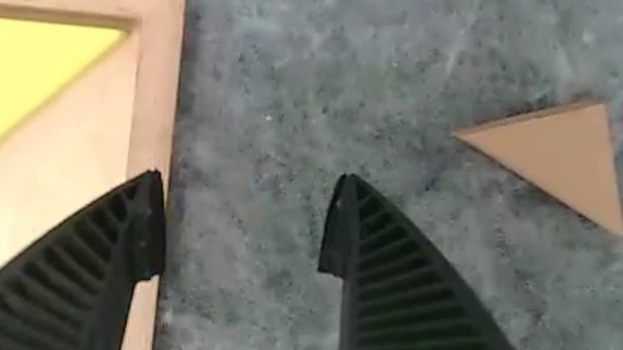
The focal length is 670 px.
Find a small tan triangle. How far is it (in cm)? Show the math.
Location: (558, 148)
Edges: (539, 186), (591, 103)
Span in the image = √((591 - 539)² + (186 - 103)²) = 98 px
Real span ≈ 2.3 cm
Distance from the camera = focal length × real span / span in the image = 670 × 2.3 / 98 = 15.7 cm
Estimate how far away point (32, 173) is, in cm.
16.6
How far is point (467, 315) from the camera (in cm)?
9.3
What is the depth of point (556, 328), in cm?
17.0
